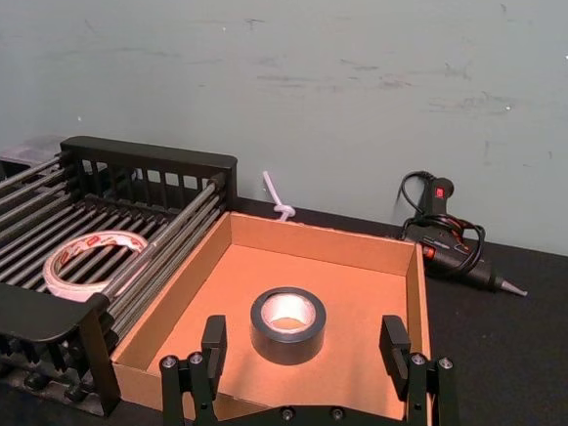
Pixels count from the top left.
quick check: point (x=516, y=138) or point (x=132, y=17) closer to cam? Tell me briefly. Going with point (x=516, y=138).
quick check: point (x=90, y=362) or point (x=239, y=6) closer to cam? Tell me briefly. Going with point (x=90, y=362).
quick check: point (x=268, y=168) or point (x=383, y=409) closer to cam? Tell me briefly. Going with point (x=383, y=409).
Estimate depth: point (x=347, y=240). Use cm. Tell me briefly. Point (x=347, y=240) sits about 38.8 cm away.
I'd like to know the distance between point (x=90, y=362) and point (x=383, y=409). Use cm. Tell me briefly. Estimated: 19.2 cm.
